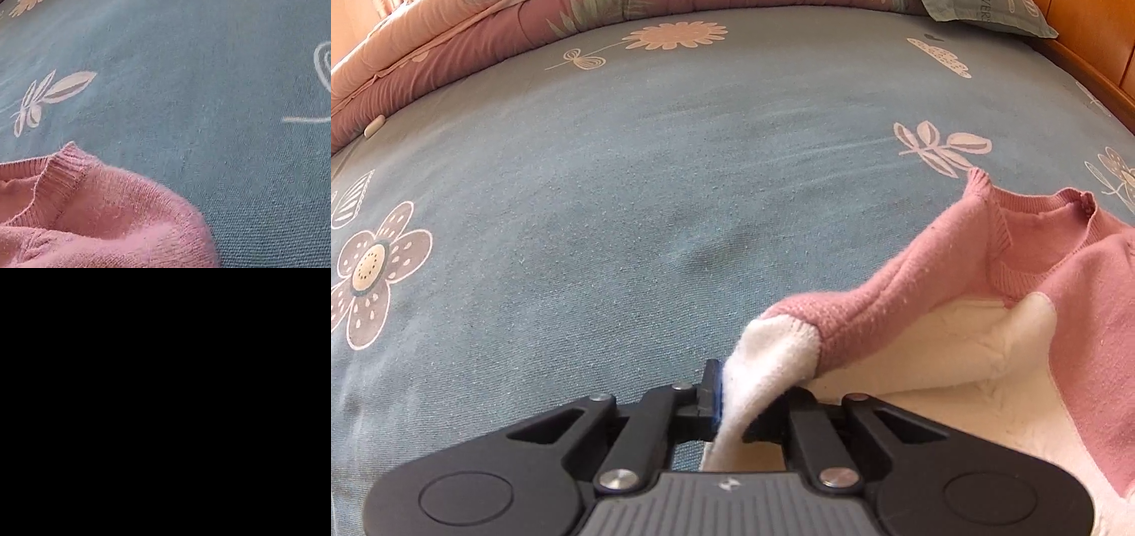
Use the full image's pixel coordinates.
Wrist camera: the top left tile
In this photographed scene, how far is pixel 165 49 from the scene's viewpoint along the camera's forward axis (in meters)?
0.285

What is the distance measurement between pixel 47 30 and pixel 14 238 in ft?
1.205

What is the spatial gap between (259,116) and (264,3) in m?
0.102

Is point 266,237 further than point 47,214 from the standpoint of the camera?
No

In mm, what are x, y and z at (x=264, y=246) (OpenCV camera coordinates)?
(43, 47, 155)

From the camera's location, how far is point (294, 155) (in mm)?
175

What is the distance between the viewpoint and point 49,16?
50.7cm

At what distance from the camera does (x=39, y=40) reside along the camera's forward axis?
1.530 feet

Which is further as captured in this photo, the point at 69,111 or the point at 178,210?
the point at 69,111

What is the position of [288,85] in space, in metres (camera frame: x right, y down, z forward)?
(0.067, -0.028, 0.202)

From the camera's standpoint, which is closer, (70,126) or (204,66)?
(204,66)

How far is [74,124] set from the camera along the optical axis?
0.296m

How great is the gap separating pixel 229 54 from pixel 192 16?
0.069m

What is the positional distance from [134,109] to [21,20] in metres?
0.428

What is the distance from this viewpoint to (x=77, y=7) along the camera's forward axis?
0.460 metres

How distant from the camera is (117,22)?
363 mm

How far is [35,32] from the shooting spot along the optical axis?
50.3 centimetres

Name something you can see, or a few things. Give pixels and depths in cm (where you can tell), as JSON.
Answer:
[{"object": "pink-and-cream knitted sweater", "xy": [94, 251]}, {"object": "blue flower-printed bedsheet", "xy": [248, 57], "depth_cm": 23.2}]
